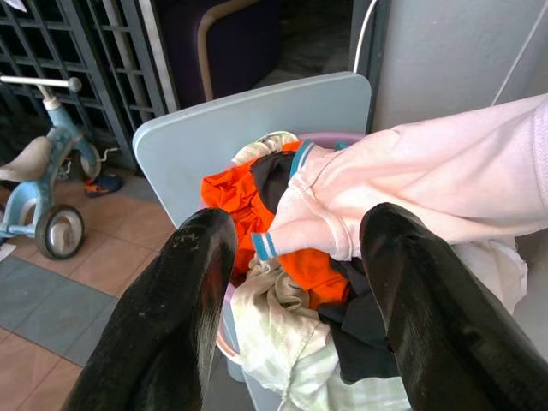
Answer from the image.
How far off is point x=149, y=36 from whoever took this picture? Roughly is fine.
The depth is 48 in.
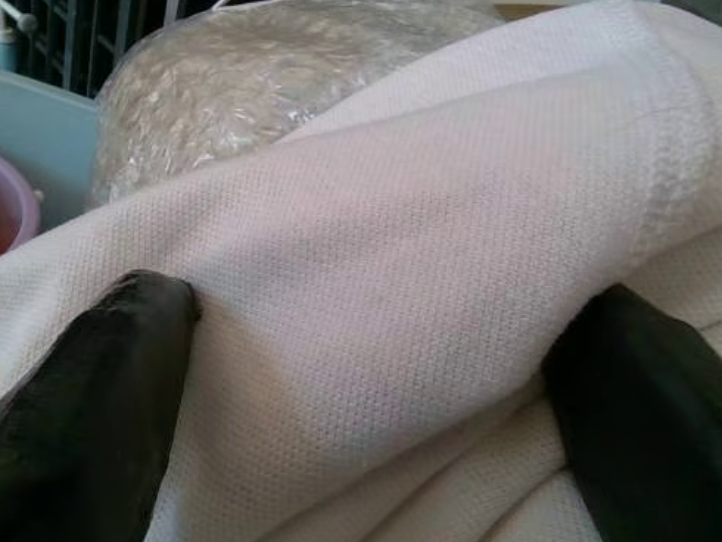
How far off is point x=566, y=411 from whoever took this picture? Roughly is fine.
The depth is 3 in.
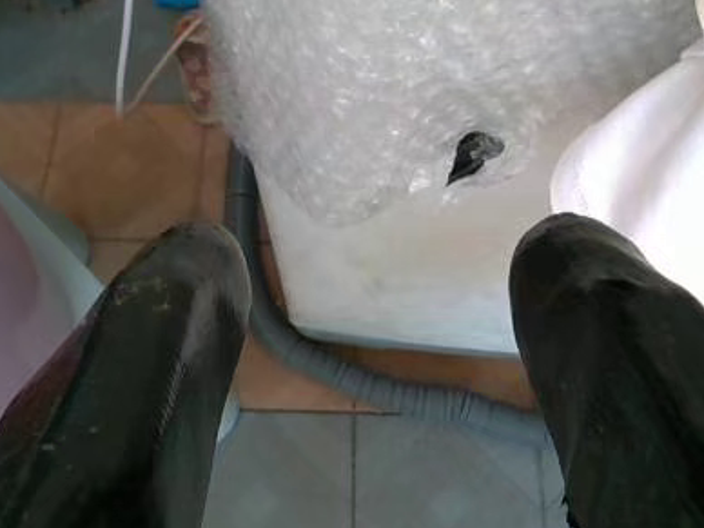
How far off is point x=325, y=53 from whoever took this picture? Roughly is fine.
The depth is 10 in.
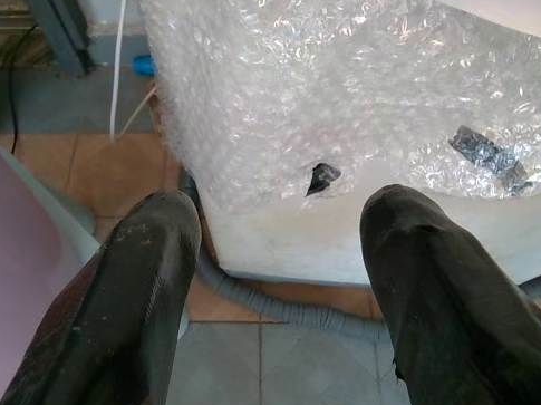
How far off is point x=272, y=163 from whoever took this picture? Roughly is fine.
The depth is 12 in.
